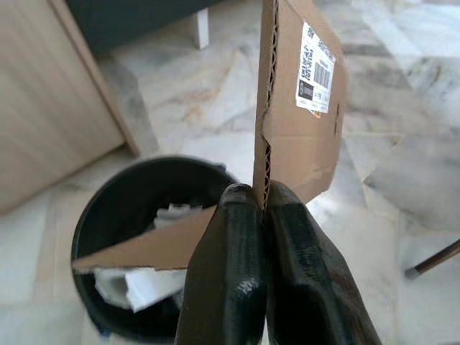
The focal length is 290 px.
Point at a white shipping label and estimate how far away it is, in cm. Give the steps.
Location: (317, 64)
Edges: (311, 111), (319, 38)
Apparent size = √((319 − 311)² + (111 − 38)²) = 73 px
Physical size ≈ 4.3 cm
Distance from the camera = focal length × physical size / apparent size = 290 × 4.3 / 73 = 17.1 cm
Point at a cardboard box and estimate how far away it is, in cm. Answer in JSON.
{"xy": [302, 78], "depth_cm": 15.0}
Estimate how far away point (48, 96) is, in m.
0.512
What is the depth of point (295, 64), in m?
0.140
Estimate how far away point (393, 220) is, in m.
0.793
